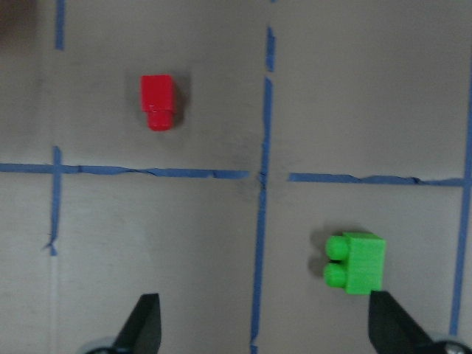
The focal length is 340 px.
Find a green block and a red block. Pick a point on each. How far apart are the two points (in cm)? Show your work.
Green block: pixel (358, 252), depth ~ 37.1 cm
Red block: pixel (158, 96), depth ~ 36.0 cm
Gap across the image ~ 27.0 cm
Depth gap = 37.1 - 36.0 = 1.1 cm
Straight-line distance = sqrt(gap across the image**2 + depth gap**2) = sqrt(27.0**2 + 1.1**2) = 27.0 cm
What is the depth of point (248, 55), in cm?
38.9
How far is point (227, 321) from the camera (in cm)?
40.9
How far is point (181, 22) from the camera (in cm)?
38.6
